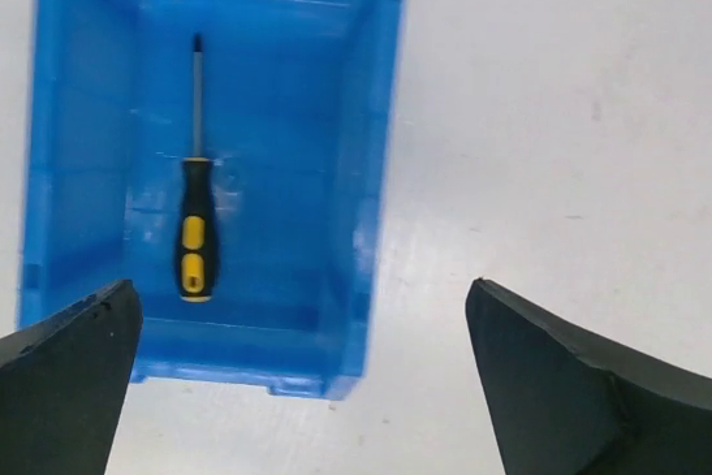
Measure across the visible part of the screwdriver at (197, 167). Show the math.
Actual size ≈ 15.8 cm
Opposite edges: (197, 34), (197, 301)
Apparent size = 301 - 34 = 267 px
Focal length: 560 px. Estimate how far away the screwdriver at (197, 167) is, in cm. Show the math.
Depth = focal length × actual size / apparent size = 560 × 15.8 / 267 = 33.1 cm
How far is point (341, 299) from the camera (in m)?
0.273
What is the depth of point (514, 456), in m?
0.117
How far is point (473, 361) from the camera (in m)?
0.362
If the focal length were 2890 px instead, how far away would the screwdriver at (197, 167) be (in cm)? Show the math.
Depth = focal length × actual size / apparent size = 2890 × 15.8 / 267 = 171.0 cm
